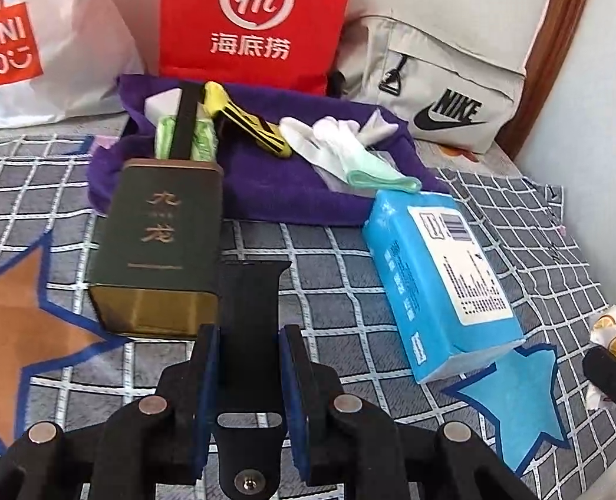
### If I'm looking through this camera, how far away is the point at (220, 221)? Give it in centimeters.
I'd estimate 23.2 cm.

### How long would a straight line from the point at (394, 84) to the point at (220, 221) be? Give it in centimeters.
Just about 36.7 cm.

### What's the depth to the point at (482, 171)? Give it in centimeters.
Roughly 53.1 cm from the viewpoint.

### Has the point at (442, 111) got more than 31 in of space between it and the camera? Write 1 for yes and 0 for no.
0

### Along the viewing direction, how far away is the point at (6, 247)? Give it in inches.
Close to 8.9 in.

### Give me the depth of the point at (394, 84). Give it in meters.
I'd say 0.467 m.

